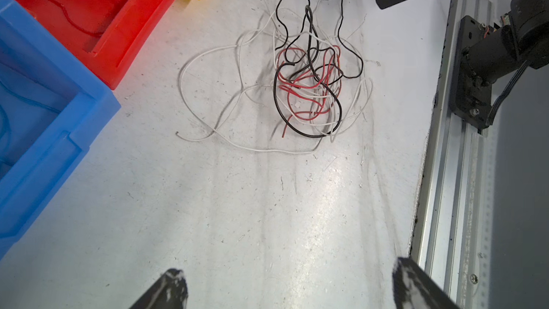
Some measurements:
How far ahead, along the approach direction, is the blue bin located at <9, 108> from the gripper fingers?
12.9 centimetres

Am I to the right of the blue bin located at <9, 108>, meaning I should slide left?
yes

